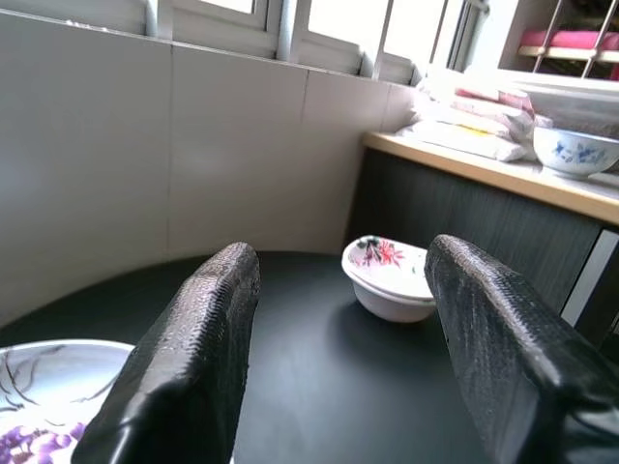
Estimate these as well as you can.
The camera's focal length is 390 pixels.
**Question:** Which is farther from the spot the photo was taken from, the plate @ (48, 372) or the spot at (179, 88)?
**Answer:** The spot at (179, 88).

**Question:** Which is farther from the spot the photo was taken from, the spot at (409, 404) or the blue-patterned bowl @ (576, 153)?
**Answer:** The blue-patterned bowl @ (576, 153).

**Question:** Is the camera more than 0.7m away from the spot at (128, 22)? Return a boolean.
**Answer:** False

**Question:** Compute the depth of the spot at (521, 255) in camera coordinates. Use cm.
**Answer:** About 54.2cm.

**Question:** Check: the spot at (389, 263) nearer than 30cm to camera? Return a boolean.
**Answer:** False

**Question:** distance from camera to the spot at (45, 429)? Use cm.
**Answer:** About 24.1cm.

